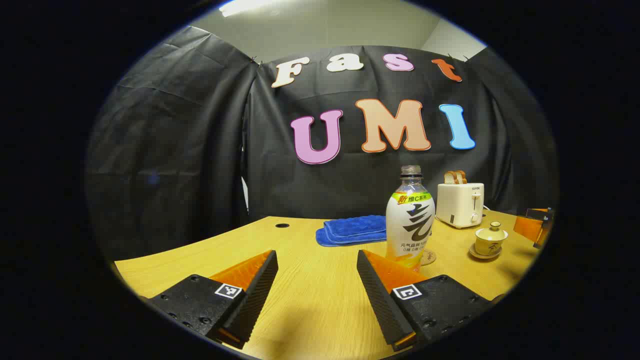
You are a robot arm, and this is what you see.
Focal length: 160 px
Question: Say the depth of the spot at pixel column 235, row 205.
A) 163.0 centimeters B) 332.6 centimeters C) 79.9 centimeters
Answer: C

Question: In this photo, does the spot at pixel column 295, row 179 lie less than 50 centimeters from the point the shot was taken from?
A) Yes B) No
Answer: B

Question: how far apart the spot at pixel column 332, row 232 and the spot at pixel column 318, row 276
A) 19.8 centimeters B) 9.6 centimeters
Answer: A

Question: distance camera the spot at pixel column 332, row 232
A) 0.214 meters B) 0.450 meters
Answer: B

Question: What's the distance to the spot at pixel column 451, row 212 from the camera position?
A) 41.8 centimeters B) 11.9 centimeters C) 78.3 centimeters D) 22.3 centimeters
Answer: A

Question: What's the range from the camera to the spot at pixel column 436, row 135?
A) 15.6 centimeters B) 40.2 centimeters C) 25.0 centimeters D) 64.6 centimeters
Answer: D

